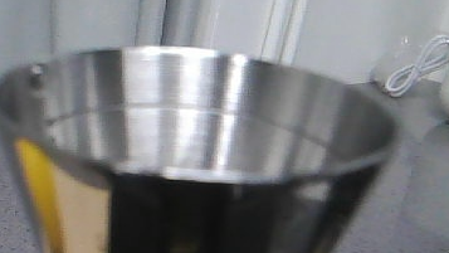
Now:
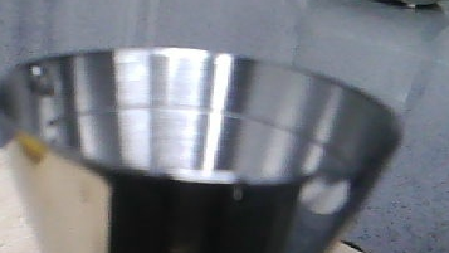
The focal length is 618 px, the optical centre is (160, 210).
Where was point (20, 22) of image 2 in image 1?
hidden
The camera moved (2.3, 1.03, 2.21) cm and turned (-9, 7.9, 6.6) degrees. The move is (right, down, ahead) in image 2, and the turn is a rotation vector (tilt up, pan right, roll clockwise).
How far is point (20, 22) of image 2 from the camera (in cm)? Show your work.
Same point in image 1: hidden, so can't triangulate
Depth by eye ≈ 60.1 cm
